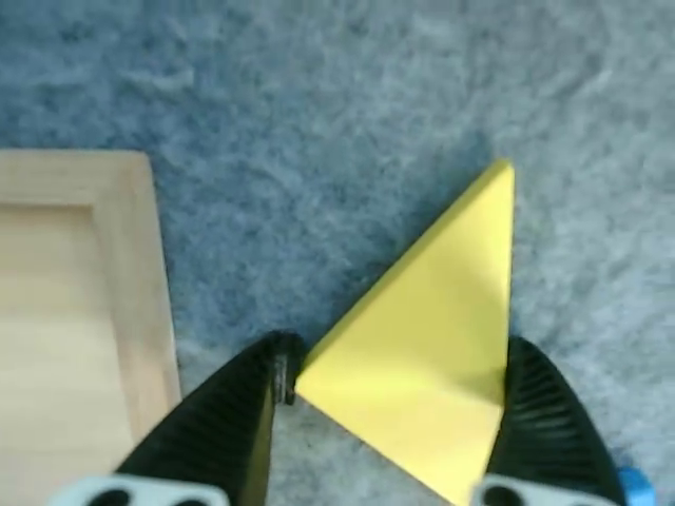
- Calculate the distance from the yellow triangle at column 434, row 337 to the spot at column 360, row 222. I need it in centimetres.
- 3.0 centimetres.
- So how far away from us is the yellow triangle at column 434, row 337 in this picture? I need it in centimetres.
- 10.4 centimetres.
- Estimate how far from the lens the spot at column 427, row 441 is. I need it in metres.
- 0.113 metres.
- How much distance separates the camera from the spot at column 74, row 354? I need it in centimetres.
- 11.7 centimetres.
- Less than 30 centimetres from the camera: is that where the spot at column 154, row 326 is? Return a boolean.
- True
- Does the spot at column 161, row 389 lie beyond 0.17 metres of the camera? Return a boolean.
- False
